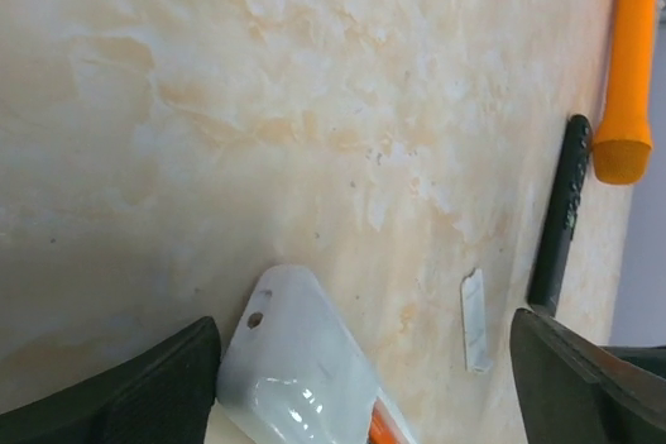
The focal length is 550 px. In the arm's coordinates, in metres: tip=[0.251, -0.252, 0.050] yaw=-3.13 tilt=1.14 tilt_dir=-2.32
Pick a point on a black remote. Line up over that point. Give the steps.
Black remote: at (559, 227)
Spot straight below the gripper: (317, 316)
Offset right in the picture ≈ 0.280 m
Offset up in the picture ≈ 0.005 m
Picture right, in the arm's axes = (cos(yaw), sin(yaw)) = (cos(-3.13), sin(-3.13)) = (-1.000, -0.012)
Picture up, in the arm's axes = (-sin(yaw), cos(yaw)) = (0.012, -1.000)
Move = offset right × picture right + offset up × picture up = 0.280 × (-1.000, -0.012) + 0.005 × (0.012, -1.000) = (-0.280, -0.008) m
Goal = tip + move = (0.251, -0.252) + (-0.280, -0.008) = (-0.029, -0.260) m
Distance to move = √((-0.280)² + (-0.008)²) = 0.280 m
Lined up before the move (within 0.02 m)? 0.280 ≥ 0.02, so no
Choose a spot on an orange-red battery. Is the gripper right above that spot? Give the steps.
Orange-red battery: at (384, 442)
Spot straight below the gripper: (317, 316)
Offset right in the picture ≈ 0.038 m
Offset up in the picture ≈ -0.055 m
Picture right, in the arm's axes = (cos(yaw), sin(yaw)) = (cos(-3.13), sin(-3.13)) = (-1.000, -0.012)
Picture up, in the arm's axes = (-sin(yaw), cos(yaw)) = (0.012, -1.000)
Move = offset right × picture right + offset up × picture up = 0.038 × (-1.000, -0.012) + (-0.055) × (0.012, -1.000) = (-0.039, 0.055) m
Goal = tip + move = (0.251, -0.252) + (-0.039, 0.055) = (0.212, -0.197) m
Distance to move = √((-0.039)² + 0.055²) = 0.067 m
Lined up (within 0.02 m)? 0.067 ≥ 0.02, so no
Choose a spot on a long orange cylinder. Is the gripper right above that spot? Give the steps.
Long orange cylinder: at (622, 144)
Spot straight below the gripper: (317, 316)
Offset right in the picture ≈ 0.388 m
Offset up in the picture ≈ 0.068 m
Picture right, in the arm's axes = (cos(yaw), sin(yaw)) = (cos(-3.13), sin(-3.13)) = (-1.000, -0.012)
Picture up, in the arm's axes = (-sin(yaw), cos(yaw)) = (0.012, -1.000)
Move = offset right × picture right + offset up × picture up = 0.388 × (-1.000, -0.012) + 0.068 × (0.012, -1.000) = (-0.387, -0.073) m
Goal = tip + move = (0.251, -0.252) + (-0.387, -0.073) = (-0.136, -0.325) m
Distance to move = √((-0.387)² + (-0.073)²) = 0.394 m
Lined up (within 0.02 m)? 0.394 ≥ 0.02, so no
